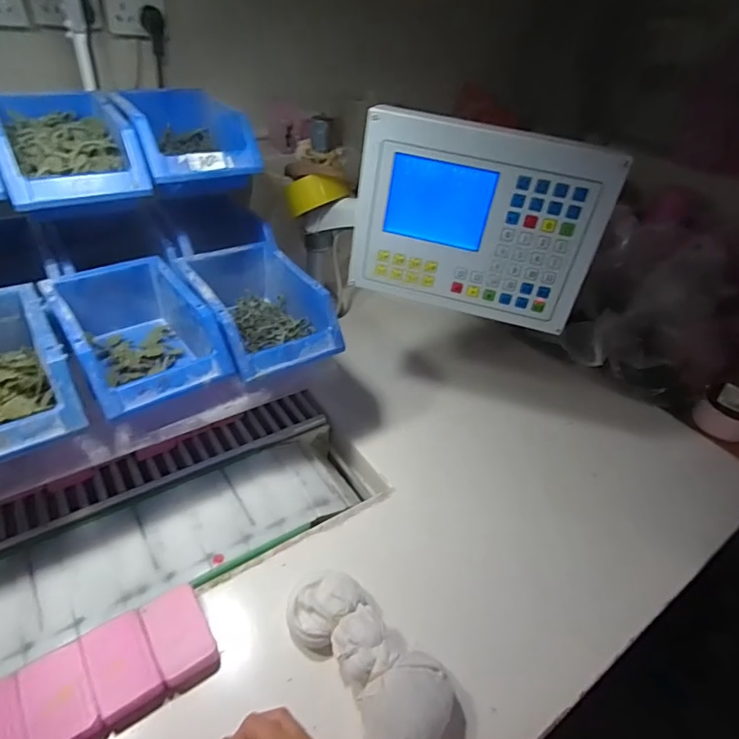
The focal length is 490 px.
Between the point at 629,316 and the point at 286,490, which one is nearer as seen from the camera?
the point at 286,490

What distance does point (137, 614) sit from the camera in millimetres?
412

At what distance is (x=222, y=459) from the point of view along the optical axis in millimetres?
571

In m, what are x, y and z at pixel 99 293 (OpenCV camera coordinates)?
(-0.296, -0.083, 0.535)

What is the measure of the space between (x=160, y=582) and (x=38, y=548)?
0.123m

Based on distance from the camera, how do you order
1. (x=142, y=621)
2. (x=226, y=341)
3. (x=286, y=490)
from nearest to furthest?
1. (x=142, y=621)
2. (x=226, y=341)
3. (x=286, y=490)

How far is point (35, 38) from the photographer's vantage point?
0.684 metres

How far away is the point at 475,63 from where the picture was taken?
3.843 ft

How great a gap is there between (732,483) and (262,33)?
1060mm

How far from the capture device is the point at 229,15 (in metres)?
0.870

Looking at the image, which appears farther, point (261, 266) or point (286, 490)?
point (261, 266)

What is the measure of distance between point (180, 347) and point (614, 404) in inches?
22.80

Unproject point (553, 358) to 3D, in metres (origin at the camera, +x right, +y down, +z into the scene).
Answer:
(0.280, -0.017, 0.741)

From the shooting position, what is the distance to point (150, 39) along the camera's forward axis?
76.0 centimetres

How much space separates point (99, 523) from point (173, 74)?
2.434 ft

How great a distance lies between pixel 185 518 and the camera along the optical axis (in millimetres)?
496

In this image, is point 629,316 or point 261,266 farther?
point 629,316

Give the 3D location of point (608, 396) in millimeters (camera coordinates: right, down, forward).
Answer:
(340, 38, 693)

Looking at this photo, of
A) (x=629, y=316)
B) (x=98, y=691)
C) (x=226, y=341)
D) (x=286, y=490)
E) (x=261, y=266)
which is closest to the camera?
(x=98, y=691)

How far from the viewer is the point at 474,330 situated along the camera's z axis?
79.8 cm

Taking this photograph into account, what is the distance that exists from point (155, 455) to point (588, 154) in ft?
1.804

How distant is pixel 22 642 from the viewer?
39.5cm

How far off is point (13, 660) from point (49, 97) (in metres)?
0.572
